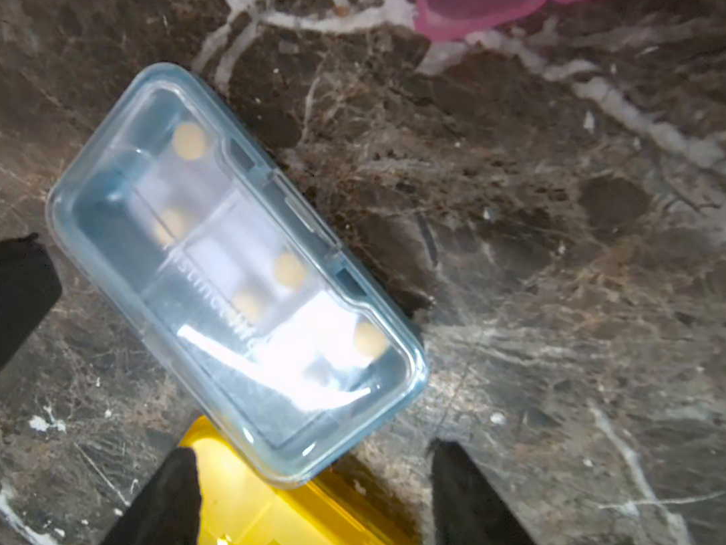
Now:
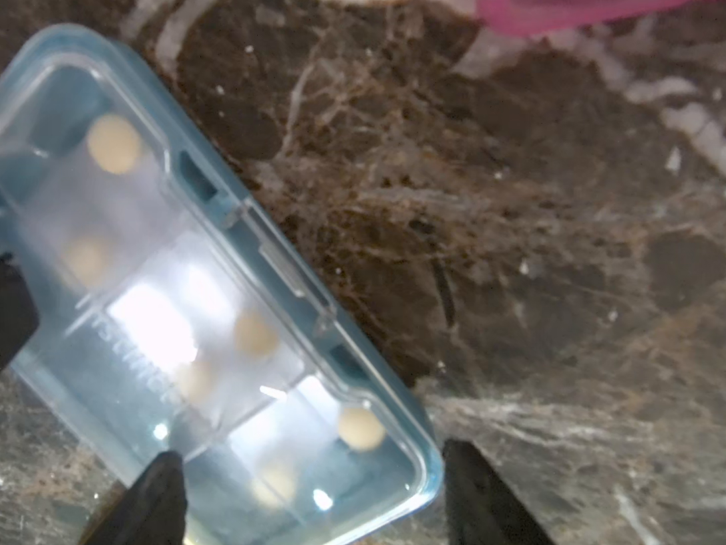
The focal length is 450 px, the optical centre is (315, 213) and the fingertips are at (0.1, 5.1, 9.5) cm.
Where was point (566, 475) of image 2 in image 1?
[545, 391]
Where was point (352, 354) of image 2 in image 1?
[353, 275]
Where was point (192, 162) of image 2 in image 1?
[238, 145]
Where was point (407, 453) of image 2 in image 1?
[400, 353]
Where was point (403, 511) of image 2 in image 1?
[400, 400]
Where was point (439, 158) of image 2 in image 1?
[413, 135]
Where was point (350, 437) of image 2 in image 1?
[362, 349]
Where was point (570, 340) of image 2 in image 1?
[531, 272]
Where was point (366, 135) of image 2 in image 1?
[359, 123]
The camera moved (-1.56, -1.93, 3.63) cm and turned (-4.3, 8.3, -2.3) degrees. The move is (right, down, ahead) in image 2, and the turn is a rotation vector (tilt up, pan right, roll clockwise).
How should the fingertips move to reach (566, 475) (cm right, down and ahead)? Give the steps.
In image 1: (545, 391)
Lens distortion: small
Without the rotation = (545, 391) rotated by (4.3, -8.3, 2.3) degrees = (457, 351)
Disparity in y = 351 - 475 = -124 px
Pixels from centre = 351 - 213 = 138 px
Depth = (focal length * move down - pixels from centre * move ahead) / disparity = (450 * (-1.93) - 138 * 3.63) / (-124) = (-868.5 - 500.94) / (-124) = -1369.44 / (-124) = 11.0 cm
Right of the camera ≈ 6.2 cm
Down from the camera ≈ 6.0 cm
Offset = (right, down, depth) - fingertips = (6.2, 6.0, 11.0) - (0.1, 5.1, 9.5) = (6.1, 0.9, 1.5) cm
Would the fingertips close on that exact spot? no
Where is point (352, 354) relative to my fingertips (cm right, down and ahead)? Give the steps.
In image 1: (353, 275)
Lens distortion: small
Without the rotation = (353, 275) rotated by (4.3, -8.3, 2.3) degrees = (286, 241)
Disparity in y = 241 - 354 = -113 px
Pixels from centre = 241 - 213 = 28 px
Depth = (focal length * move down - pixels from centre * move ahead) / disparity = (450 * (-1.93) - 28 * 3.63) / (-113) = (-868.5 - 101.64) / (-113) = -970.14 / (-113) = 8.6 cm
Right of the camera ≈ 0.7 cm
Down from the camera ≈ 2.5 cm
Offset = (right, down, depth) - fingertips = (0.7, 2.5, 8.6) - (0.1, 5.1, 9.5) = (0.6, -2.6, -0.9) cm
Would the fingertips close on that exact spot? no
